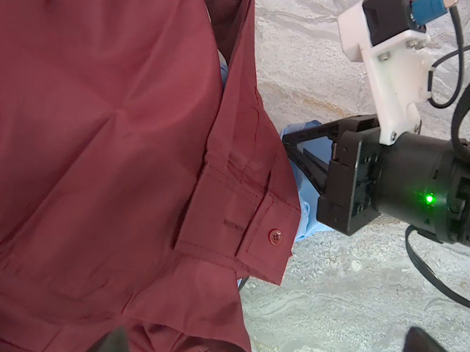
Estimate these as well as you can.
To reach the shiny maroon shirt near column 19, row 138, does the light blue cloth near column 304, row 213 need to go left or right, judging by the image?
Answer: Left.
After a forward step of 0.1 m, would the gripper's fingertips sit beyond the light blue cloth near column 304, row 213? Write 1 for yes and 0 for no.
Answer: 0
i need to know: does the light blue cloth near column 304, row 213 go farther from the camera or closer to the camera when it's moved to the shiny maroon shirt near column 19, row 138?
Answer: Closer.
On screen, relative to the light blue cloth near column 304, row 213, is the shiny maroon shirt near column 19, row 138 up or down?
Answer: Up.
